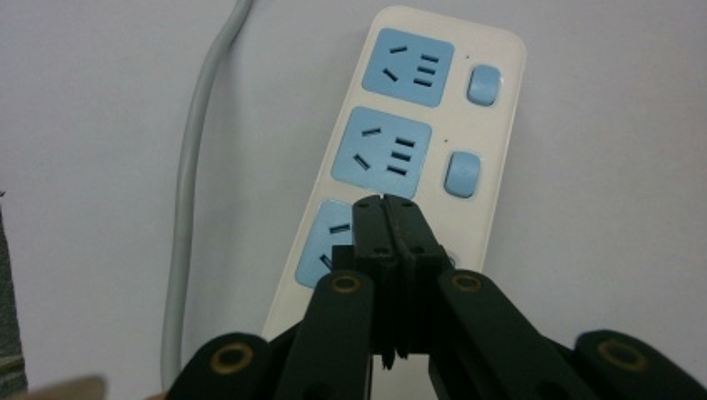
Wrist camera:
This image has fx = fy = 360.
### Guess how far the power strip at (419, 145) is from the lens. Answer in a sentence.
That's 5.8 in.

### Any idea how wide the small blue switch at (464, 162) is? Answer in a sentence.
That'd be about 0.5 in.

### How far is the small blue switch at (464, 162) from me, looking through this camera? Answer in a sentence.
Its depth is about 5.7 in.

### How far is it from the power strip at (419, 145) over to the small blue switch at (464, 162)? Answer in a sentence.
That's roughly 0.8 in.

